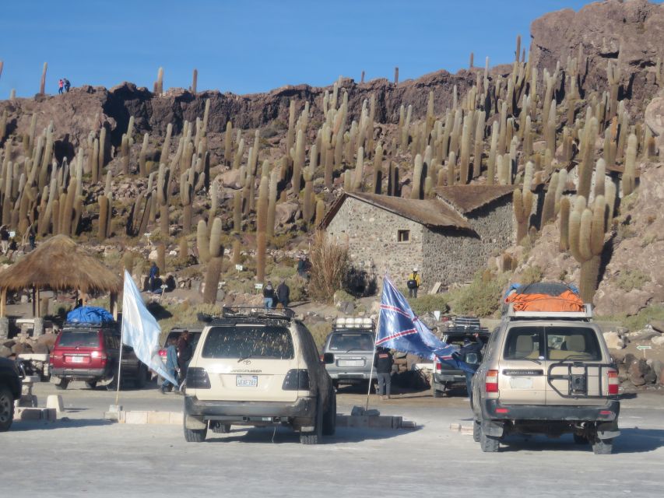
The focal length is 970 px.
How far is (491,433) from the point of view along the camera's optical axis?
498 inches

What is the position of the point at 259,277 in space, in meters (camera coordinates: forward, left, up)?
(44.03, 3.30, -1.30)

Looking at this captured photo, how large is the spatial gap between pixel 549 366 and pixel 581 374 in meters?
0.42

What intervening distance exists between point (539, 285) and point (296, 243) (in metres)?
40.4

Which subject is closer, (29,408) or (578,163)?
(29,408)

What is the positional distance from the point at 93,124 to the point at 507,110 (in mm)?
33783

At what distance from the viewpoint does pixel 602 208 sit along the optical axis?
1389 inches

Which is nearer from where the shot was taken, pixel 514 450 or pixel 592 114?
pixel 514 450

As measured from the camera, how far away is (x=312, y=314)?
39.6 m

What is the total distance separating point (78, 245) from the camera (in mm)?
36094

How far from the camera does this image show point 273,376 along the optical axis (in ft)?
41.9

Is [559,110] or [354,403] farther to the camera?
[559,110]

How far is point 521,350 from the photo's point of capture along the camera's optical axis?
41.7 feet

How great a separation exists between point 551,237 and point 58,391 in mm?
26941

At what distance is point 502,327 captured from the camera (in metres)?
12.8

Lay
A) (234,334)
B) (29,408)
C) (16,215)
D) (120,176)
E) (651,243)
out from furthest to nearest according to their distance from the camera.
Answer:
(120,176) → (16,215) → (651,243) → (29,408) → (234,334)

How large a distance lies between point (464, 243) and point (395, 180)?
832cm

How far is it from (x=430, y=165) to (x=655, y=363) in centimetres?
2822

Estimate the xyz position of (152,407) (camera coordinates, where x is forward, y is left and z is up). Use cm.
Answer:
(2048, 380, -336)

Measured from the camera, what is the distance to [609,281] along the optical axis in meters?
39.0

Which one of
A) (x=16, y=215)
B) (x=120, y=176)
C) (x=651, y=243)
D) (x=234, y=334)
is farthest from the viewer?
(x=120, y=176)

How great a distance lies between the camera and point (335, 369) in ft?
80.3

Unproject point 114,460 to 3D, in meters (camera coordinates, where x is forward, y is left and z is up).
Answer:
(11.35, 2.56, -2.48)
